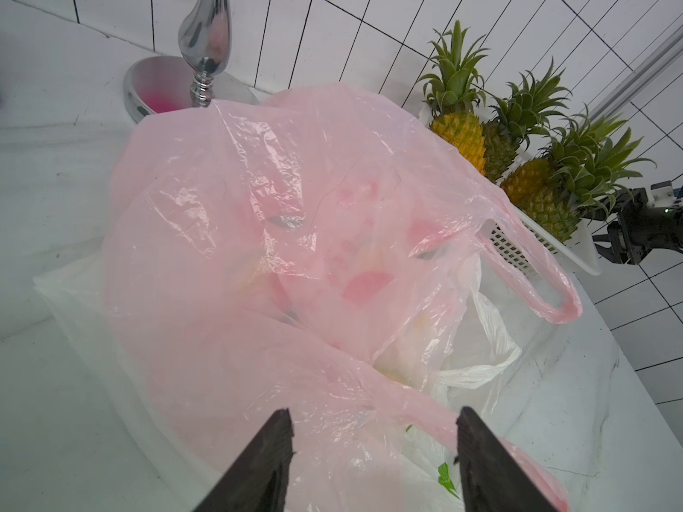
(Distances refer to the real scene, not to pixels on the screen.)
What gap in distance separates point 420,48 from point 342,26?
14.0cm

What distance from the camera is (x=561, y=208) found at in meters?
0.443

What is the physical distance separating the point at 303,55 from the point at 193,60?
214 millimetres

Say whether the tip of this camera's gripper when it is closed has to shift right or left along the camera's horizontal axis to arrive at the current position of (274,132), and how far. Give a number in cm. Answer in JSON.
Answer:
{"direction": "left", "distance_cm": 6.0}

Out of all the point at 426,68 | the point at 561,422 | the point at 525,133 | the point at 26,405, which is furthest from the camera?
the point at 426,68

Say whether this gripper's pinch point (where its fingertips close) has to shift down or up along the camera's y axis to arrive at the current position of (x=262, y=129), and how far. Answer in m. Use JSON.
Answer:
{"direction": "up", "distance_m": 0.143}

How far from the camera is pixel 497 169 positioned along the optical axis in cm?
48.6

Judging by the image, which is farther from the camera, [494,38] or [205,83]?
[494,38]

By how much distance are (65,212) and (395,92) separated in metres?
0.511

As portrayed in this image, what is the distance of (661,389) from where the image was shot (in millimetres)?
493

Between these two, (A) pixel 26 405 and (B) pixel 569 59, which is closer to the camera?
(A) pixel 26 405

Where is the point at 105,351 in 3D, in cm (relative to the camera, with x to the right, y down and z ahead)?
(-16.0, 6.1, 20.8)

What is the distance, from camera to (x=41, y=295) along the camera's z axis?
0.689ft

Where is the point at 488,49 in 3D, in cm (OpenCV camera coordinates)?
(26.6, -34.9, 50.1)

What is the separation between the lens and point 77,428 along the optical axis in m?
0.184

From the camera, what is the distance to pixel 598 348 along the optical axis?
48.4 centimetres

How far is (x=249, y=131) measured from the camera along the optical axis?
0.225 metres

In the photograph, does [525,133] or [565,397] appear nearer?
[565,397]

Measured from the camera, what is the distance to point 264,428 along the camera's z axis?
0.083 m

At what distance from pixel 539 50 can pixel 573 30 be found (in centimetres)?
5.8

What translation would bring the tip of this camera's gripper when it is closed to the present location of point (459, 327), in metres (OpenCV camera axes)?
(0.105, 0.013, 0.169)

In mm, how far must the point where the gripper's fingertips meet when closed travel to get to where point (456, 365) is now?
187

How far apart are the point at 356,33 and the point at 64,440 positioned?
1.806ft

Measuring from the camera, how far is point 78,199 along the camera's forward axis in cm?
25.5

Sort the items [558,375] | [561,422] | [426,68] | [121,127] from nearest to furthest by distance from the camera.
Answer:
1. [121,127]
2. [561,422]
3. [558,375]
4. [426,68]

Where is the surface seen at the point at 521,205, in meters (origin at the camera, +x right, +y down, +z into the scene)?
(0.317, -0.084, 0.483)

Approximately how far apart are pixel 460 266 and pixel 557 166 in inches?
13.93
